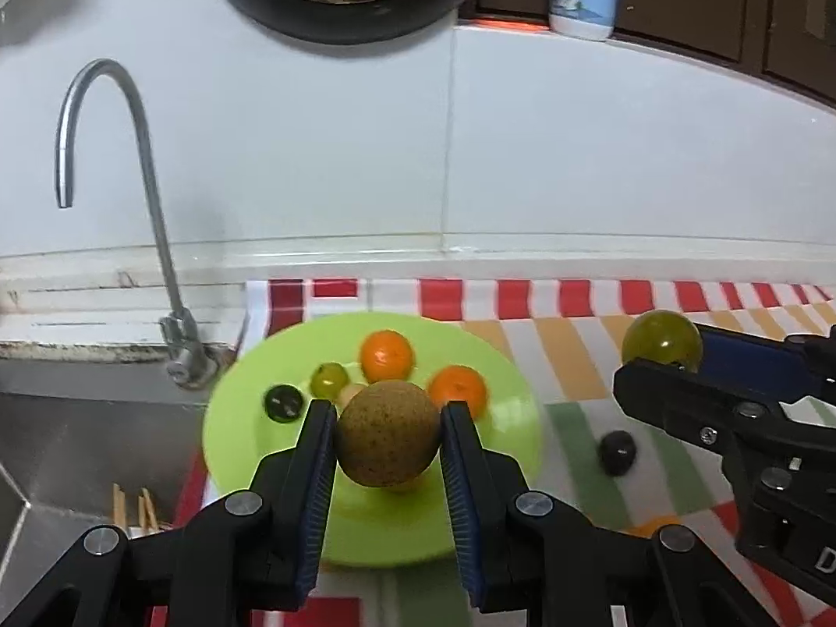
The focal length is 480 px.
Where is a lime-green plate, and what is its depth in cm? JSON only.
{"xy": [373, 525], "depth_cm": 23.9}
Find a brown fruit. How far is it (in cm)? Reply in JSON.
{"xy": [391, 423], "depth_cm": 10.8}
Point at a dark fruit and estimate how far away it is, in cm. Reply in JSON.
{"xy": [616, 451], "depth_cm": 26.7}
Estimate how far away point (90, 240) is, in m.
0.41
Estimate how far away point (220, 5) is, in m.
0.31
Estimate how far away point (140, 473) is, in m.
0.29
